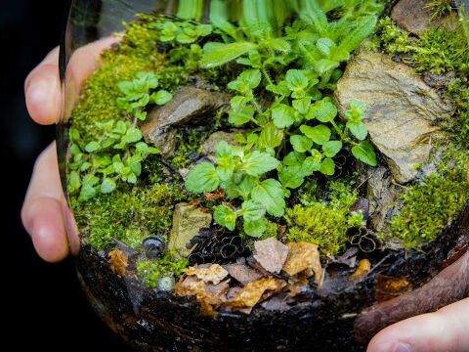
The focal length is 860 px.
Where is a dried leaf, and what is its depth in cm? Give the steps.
Position in the image: (256, 292)
Endpoints: (228, 306), (282, 280)
Size in the image = sqrt((282 - 228)^2 + (306 - 280)^2) = 60 px
True size: about 1.6 cm
Depth = focal length * true size / size in the image = 860 * 1.6 / 60 = 22.9 cm
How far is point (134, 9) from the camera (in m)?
0.283
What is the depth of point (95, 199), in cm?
25.9
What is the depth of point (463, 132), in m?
0.247
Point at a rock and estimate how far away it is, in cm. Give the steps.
Position in the image: (394, 110)
Endpoints: (359, 52), (425, 161)
Size in the image = sqrt((425 - 359)^2 + (161 - 52)^2) = 127 px
True size: about 3.7 cm
Depth = focal length * true size / size in the image = 860 * 3.7 / 127 = 25.1 cm
